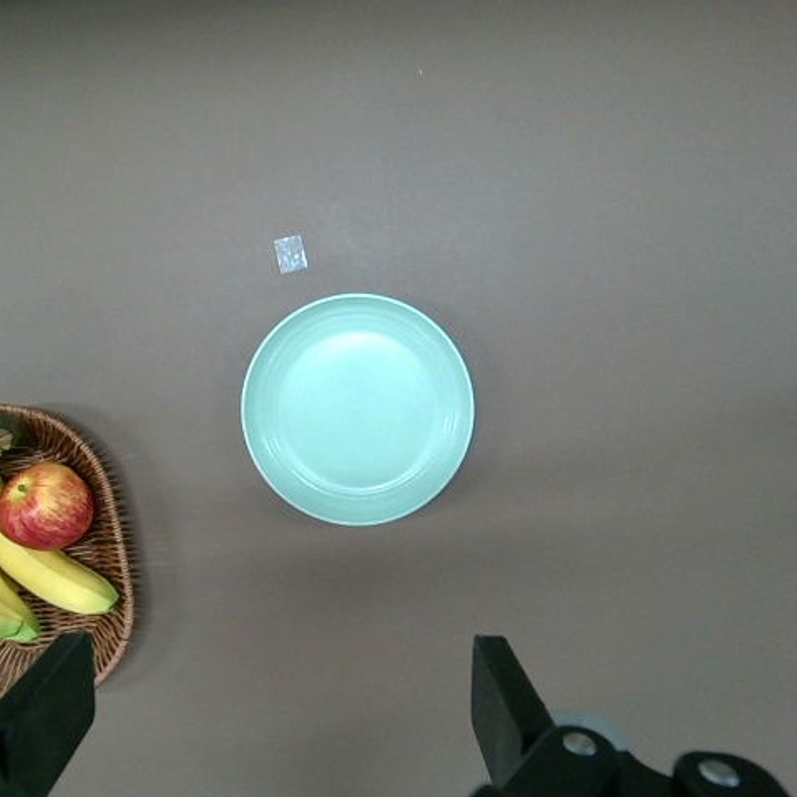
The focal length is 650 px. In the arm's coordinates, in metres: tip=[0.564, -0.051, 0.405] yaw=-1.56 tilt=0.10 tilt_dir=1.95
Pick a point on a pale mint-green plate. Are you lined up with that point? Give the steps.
Pale mint-green plate: at (359, 405)
Spot straight below the gripper: (356, 419)
Offset right in the image ≈ 0.003 m
Offset up in the image ≈ 0.012 m
Image right, in the arm's axes = (cos(yaw), sin(yaw)) = (cos(-1.56), sin(-1.56)) = (0.011, -1.000)
Image up, in the arm's axes = (-sin(yaw), cos(yaw)) = (1.000, 0.011)
Move = offset right · image right + offset up · image up = 0.003 · (0.011, -1.000) + 0.012 · (1.000, 0.011) = (0.012, -0.003) m
Target = tip + move = (0.564, -0.051) + (0.012, -0.003) = (0.576, -0.054) m
Distance to move = √(0.012² + (-0.003)²) = 0.012 m
Lined up (within 0.02 m)? 0.012 < 0.02, so yes
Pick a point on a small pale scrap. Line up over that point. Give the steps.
Small pale scrap: at (289, 248)
Spot straight below the gripper: (356, 419)
Offset right in the image ≈ -0.056 m
Offset up in the image ≈ 0.150 m
Image right, in the arm's axes = (cos(yaw), sin(yaw)) = (cos(-1.56), sin(-1.56)) = (0.011, -1.000)
Image up, in the arm's axes = (-sin(yaw), cos(yaw)) = (1.000, 0.011)
Move = offset right · image right + offset up · image up = -0.056 · (0.011, -1.000) + 0.150 · (1.000, 0.011) = (0.149, 0.058) m
Target = tip + move = (0.564, -0.051) + (0.149, 0.058) = (0.713, 0.007) m
Distance to move = √(0.149² + 0.058²) = 0.160 m
Lined up already (within 0.02 m)? 0.160 ≥ 0.02, so no
